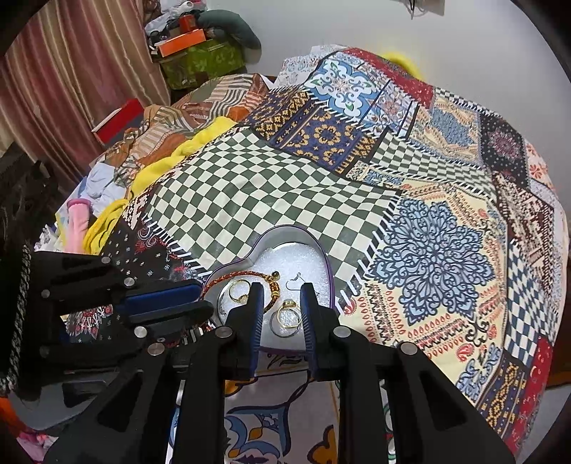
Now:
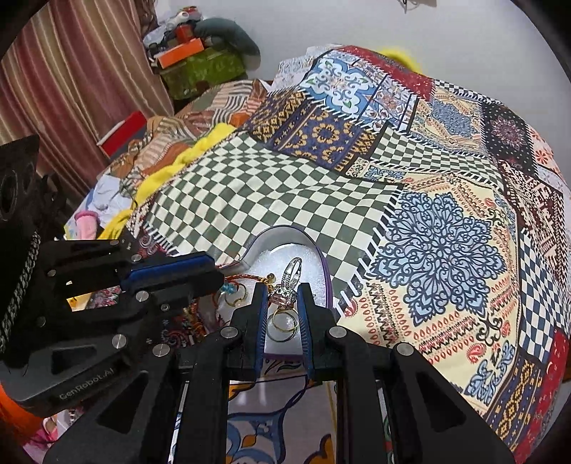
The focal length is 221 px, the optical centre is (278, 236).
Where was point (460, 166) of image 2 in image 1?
[456, 175]
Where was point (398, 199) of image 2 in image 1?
[396, 205]
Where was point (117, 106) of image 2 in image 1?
[114, 92]
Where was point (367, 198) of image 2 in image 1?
[366, 202]
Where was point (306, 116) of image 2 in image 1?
[308, 116]
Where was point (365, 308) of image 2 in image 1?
[363, 307]
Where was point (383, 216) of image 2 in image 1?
[382, 220]
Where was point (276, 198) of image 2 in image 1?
[279, 196]
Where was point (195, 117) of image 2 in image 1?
[193, 108]
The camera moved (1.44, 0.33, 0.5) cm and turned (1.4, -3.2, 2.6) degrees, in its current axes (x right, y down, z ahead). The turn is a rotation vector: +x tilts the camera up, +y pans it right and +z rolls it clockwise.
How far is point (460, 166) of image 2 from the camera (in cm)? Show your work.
Match in image 1: (456, 175)
Lens distortion: too large to triangulate
Depth ~ 21.6 cm
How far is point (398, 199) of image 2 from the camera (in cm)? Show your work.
Match in image 1: (396, 205)
Lens distortion: too large to triangulate
Depth ~ 19.3 cm
